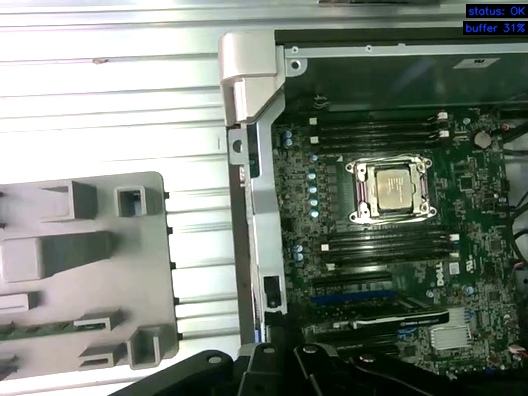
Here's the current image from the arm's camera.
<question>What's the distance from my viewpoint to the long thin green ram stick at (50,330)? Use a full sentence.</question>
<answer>From where the picture was taken, the long thin green ram stick at (50,330) is about 0.333 m away.</answer>
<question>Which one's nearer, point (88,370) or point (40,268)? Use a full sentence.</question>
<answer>Comparing how far point (88,370) and point (40,268) are from the camera, the nearer is point (40,268).</answer>
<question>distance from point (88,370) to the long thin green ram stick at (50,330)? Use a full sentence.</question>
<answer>As the crow flies, point (88,370) to the long thin green ram stick at (50,330) is 0.058 m.</answer>
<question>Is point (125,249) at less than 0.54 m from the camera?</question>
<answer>Yes</answer>
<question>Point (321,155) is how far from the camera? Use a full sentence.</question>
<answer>The photo places point (321,155) at a depth of 0.364 m.</answer>
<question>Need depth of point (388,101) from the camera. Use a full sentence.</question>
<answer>Measured from the camera, point (388,101) is 0.349 m away.</answer>
